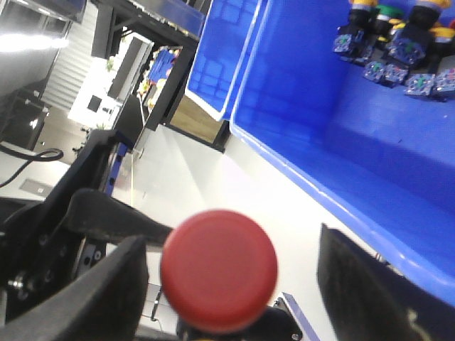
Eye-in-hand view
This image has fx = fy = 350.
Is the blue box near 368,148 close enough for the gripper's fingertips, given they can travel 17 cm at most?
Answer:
No
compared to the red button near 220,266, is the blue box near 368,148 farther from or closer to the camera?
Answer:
Farther
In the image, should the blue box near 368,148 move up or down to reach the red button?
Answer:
Down
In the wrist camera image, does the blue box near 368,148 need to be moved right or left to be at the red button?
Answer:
Left
